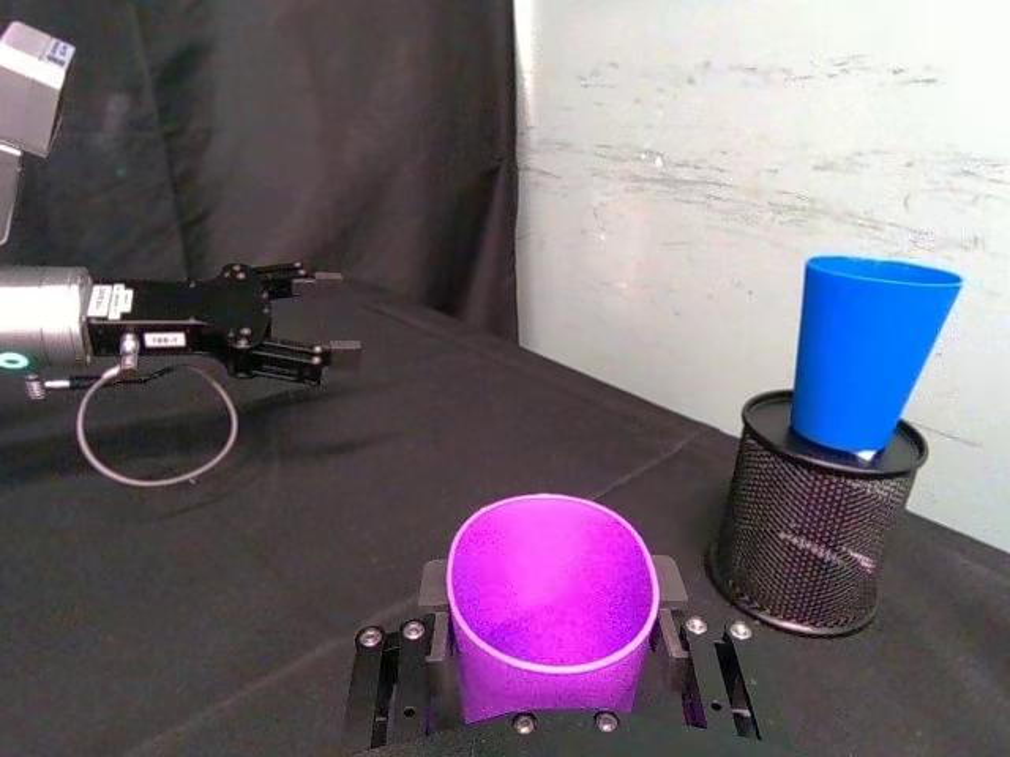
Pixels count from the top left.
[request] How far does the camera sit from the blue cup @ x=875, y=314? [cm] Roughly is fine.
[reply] approx. 26 cm
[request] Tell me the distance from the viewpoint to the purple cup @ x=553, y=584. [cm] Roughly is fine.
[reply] approx. 17 cm
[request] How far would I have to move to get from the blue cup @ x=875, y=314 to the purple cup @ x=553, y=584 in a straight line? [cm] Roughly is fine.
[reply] approx. 18 cm
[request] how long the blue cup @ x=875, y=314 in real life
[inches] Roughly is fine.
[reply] approx. 4 in
